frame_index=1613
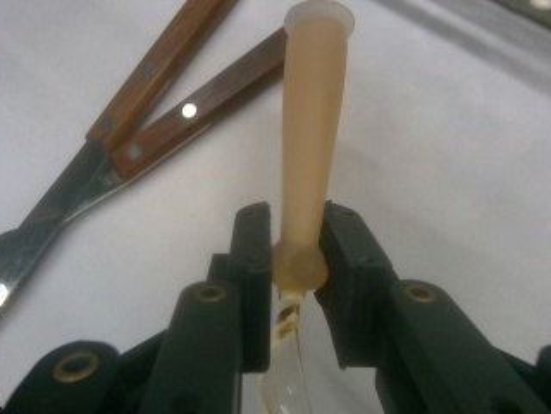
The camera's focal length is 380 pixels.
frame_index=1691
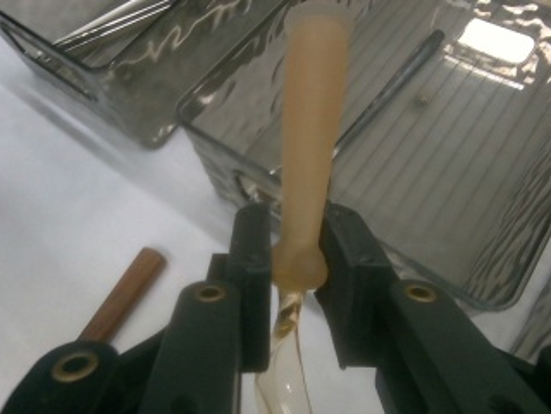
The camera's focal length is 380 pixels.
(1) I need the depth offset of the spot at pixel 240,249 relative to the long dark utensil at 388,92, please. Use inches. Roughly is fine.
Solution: -7 inches
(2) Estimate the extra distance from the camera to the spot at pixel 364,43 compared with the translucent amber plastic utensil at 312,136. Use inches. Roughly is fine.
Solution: 8 inches
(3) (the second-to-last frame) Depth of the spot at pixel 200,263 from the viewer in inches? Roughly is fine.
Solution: 5 inches
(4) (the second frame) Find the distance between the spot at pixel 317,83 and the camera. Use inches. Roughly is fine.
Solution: 3 inches
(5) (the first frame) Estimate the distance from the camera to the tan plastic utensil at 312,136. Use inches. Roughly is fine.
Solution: 3 inches
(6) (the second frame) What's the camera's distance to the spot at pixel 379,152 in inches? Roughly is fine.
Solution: 9 inches
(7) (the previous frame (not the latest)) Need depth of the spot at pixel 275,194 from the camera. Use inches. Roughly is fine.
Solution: 6 inches
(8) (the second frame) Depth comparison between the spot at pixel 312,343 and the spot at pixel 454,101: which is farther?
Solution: the spot at pixel 454,101
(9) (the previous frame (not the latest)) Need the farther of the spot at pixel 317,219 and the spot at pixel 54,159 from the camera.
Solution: the spot at pixel 54,159
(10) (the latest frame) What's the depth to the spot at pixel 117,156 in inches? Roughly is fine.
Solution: 10 inches
